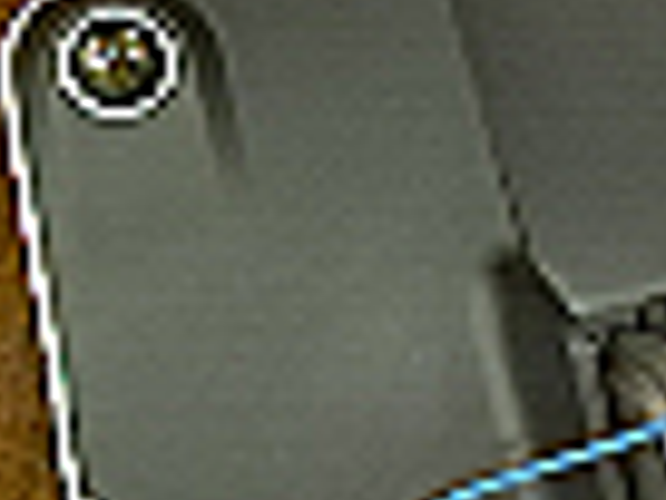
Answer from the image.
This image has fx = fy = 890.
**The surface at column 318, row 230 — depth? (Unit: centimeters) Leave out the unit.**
42.7

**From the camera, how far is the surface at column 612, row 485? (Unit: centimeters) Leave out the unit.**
36.8

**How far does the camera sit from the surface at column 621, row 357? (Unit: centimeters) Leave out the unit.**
36.9

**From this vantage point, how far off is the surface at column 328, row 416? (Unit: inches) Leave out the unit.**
16.1

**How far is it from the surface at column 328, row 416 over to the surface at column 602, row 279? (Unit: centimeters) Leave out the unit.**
16.2

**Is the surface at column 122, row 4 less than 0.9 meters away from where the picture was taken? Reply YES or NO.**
YES

